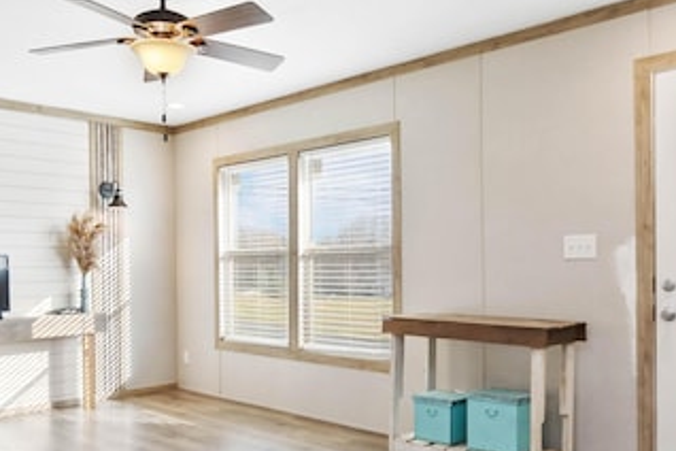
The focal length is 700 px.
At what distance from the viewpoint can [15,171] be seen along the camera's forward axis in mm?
5495

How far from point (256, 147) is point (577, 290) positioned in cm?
293

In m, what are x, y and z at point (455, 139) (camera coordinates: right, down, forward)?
(0.73, -0.53, 4.58)

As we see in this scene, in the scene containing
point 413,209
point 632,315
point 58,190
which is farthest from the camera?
point 58,190

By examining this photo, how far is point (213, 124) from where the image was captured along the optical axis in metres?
6.28

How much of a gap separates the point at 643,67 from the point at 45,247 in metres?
4.47

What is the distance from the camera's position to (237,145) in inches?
238

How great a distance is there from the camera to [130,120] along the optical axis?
6288mm

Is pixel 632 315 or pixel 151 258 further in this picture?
pixel 151 258

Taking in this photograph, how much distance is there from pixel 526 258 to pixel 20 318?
3663 millimetres

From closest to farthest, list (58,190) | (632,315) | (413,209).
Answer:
1. (632,315)
2. (413,209)
3. (58,190)

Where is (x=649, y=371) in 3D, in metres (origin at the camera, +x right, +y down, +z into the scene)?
(1.58, 0.76, 3.69)

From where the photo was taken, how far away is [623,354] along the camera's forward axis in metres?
3.78

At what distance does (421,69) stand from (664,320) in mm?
2167

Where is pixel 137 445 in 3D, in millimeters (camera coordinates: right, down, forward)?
(-1334, 1457, 4405)

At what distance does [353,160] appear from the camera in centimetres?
526

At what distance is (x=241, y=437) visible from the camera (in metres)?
4.71

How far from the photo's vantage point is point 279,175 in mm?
5753

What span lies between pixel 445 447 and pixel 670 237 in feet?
5.24

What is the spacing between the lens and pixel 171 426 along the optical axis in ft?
16.3

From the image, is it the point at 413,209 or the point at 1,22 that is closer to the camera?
the point at 1,22

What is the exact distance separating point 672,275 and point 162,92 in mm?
3702

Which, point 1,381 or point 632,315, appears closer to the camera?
point 632,315
